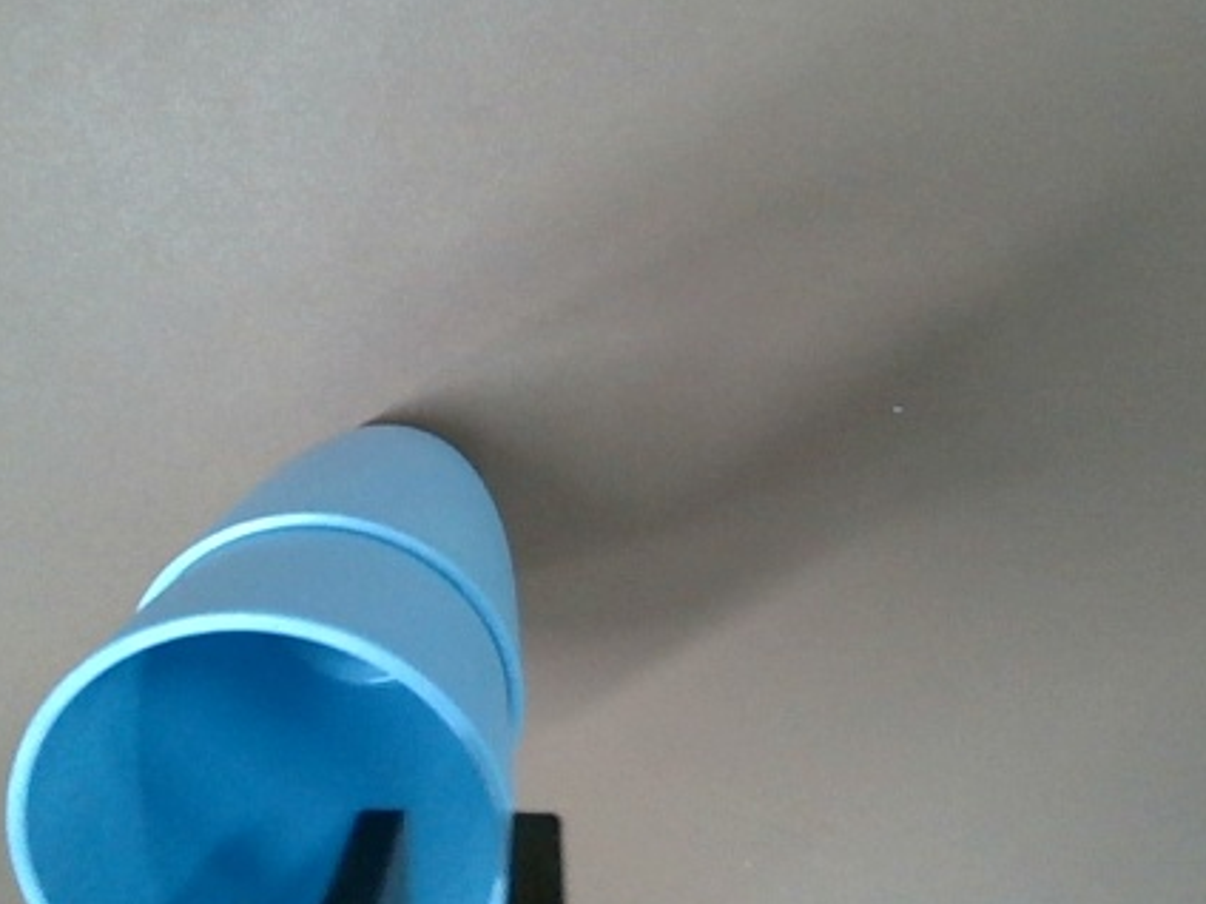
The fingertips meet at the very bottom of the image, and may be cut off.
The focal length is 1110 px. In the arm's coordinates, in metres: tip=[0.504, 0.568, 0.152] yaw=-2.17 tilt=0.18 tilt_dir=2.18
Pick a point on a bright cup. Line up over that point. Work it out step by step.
Bright cup: pixel (317, 669)
Going straight down, the gripper lands at: (463, 882)
Offset right in the picture ≈ -0.047 m
Offset up in the picture ≈ -0.014 m, ignoring height (the point only appears above the landing spot because of the viewpoint)
Picture right, in the arm's axes = (cos(yaw), sin(yaw)) = (cos(-2.17), sin(-2.17)) = (-0.564, -0.826)
Picture up, in the arm's axes = (-sin(yaw), cos(yaw)) = (0.826, -0.564)
Move = offset right × picture right + offset up × picture up = -0.047 × (-0.564, -0.826) + (-0.014) × (0.826, -0.564) = (0.015, 0.047) m
Target = tip + move = (0.504, 0.568) + (0.015, 0.047) = (0.519, 0.615) m
Length of the move = √(0.015² + 0.047²) = 0.049 m
Already lined up (within 0.02 m)? 0.049 ≥ 0.02, so no
